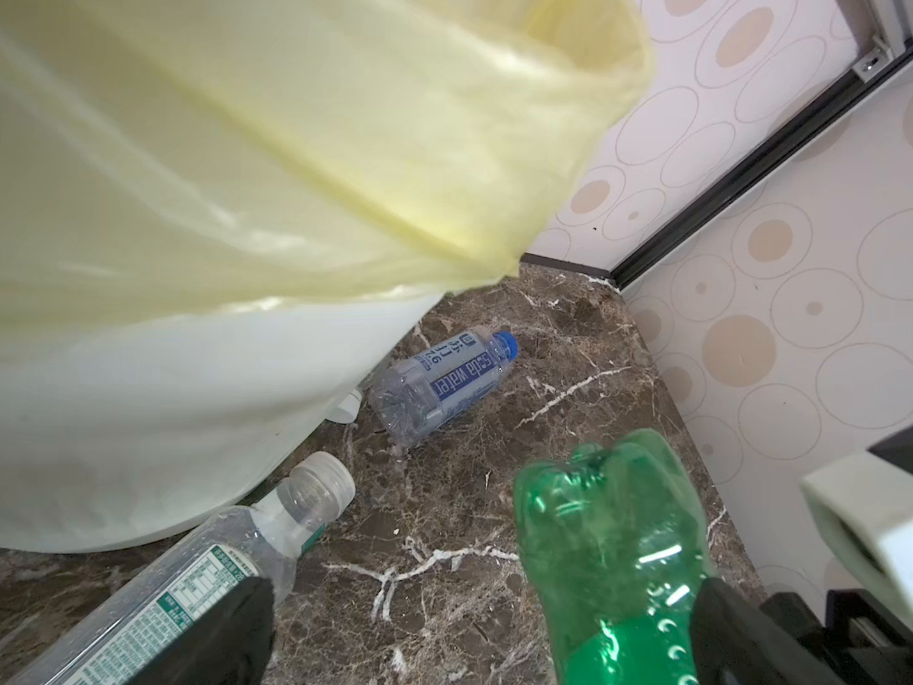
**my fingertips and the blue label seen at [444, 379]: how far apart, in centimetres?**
25.5 cm

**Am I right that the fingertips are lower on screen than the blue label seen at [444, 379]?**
yes

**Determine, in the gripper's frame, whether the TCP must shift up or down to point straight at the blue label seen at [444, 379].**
down

